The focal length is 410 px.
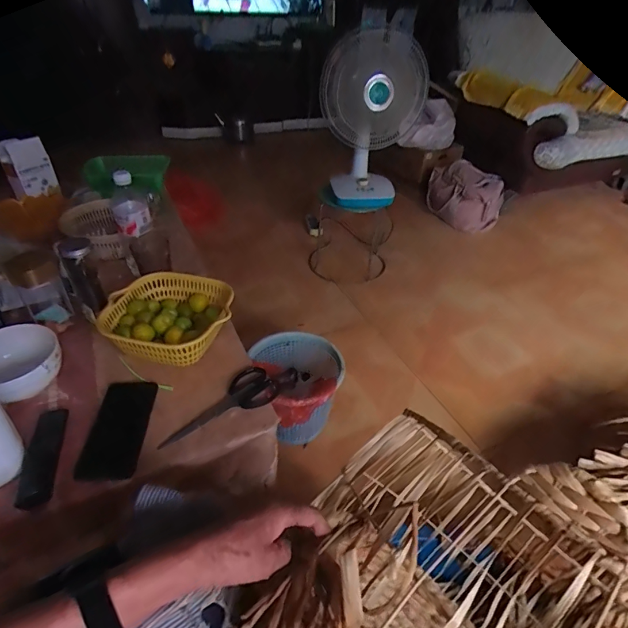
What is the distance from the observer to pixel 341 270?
5.574 feet

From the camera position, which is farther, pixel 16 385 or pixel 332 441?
pixel 332 441

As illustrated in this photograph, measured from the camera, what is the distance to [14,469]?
1.747 ft

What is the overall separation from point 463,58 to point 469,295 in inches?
58.38

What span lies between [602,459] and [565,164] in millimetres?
1616

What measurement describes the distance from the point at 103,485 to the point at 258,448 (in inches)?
8.15

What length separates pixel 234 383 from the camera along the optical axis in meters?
0.663

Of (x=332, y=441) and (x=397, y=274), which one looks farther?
(x=397, y=274)

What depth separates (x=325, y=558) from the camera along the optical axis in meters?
0.419

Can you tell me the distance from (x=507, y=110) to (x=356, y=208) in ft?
3.469

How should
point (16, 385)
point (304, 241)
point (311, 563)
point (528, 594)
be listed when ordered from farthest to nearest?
point (304, 241) → point (528, 594) → point (16, 385) → point (311, 563)

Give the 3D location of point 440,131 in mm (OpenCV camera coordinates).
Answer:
(659, -948, 2136)

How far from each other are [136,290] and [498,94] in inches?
77.93

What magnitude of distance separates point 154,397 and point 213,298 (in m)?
0.219

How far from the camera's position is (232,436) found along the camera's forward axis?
0.595 m

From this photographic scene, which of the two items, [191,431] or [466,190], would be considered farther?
[466,190]

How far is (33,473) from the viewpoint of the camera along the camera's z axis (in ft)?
1.771

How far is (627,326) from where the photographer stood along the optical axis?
1.491 meters

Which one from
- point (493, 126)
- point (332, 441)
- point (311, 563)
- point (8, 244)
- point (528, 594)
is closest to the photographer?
point (311, 563)

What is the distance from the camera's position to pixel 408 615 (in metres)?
0.733

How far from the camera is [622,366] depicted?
1312 millimetres

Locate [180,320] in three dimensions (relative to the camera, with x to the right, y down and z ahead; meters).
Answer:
(-0.235, 0.012, 0.724)

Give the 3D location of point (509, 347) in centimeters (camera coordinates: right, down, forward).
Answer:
(63.6, 10.7, 133.6)
